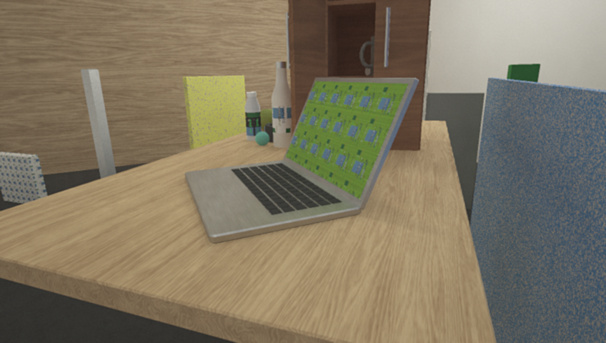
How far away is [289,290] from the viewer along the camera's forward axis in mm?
330

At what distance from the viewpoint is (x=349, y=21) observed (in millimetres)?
1030

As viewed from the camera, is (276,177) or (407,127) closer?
(276,177)

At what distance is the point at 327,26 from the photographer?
87.1 cm

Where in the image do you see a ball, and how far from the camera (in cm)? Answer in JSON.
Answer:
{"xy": [262, 138], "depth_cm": 97.8}

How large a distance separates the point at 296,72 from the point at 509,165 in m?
0.585

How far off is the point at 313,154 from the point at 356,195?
0.177 meters

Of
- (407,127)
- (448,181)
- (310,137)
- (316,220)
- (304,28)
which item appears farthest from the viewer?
(407,127)

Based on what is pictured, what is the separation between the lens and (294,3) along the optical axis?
0.779 metres

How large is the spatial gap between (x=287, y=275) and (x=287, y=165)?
398 millimetres

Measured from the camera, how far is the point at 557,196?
1.795 ft

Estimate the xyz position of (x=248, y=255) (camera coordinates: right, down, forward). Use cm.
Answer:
(-6.3, 9.6, 39.6)

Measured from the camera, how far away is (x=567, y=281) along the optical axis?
1.603 ft

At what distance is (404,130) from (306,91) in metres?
0.266

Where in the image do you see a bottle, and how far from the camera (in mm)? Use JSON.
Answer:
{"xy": [281, 108], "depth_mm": 943}

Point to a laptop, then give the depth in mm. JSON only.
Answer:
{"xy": [312, 163], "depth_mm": 658}

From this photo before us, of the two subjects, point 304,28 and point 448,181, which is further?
point 304,28

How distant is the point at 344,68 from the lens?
1069 millimetres

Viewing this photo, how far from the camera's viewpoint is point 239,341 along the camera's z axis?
0.303 m

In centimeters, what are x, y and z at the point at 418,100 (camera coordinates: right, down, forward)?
(28.6, -17.6, 85.6)
